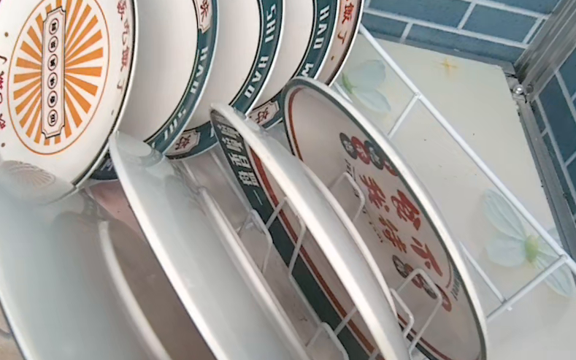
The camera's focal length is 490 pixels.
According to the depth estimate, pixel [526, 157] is 54.7 cm from the camera.
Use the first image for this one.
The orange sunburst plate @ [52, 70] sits 35.8 cm from the camera.
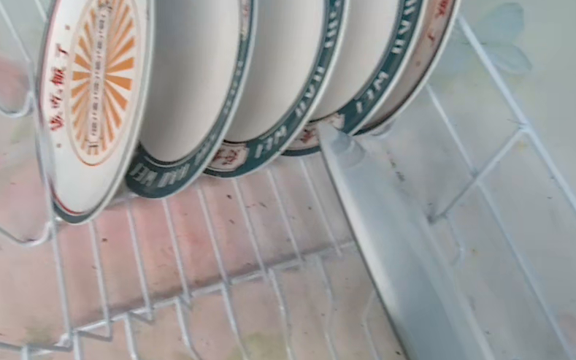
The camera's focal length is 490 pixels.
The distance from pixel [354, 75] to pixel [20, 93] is 28.3 cm.
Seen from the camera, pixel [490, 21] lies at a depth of 47.5 cm.
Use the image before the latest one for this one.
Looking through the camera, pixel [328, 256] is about 19.0 cm away.
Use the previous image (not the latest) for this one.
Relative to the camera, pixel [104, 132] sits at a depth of 31.2 cm.
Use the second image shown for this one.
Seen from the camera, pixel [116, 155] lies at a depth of 28.9 cm.
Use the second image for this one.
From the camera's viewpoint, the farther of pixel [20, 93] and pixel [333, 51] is pixel [20, 93].
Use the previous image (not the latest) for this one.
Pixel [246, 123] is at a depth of 22.3 cm.
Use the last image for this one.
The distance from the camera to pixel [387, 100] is 32.0 cm.
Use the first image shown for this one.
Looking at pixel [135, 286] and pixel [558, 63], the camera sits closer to pixel [135, 286].
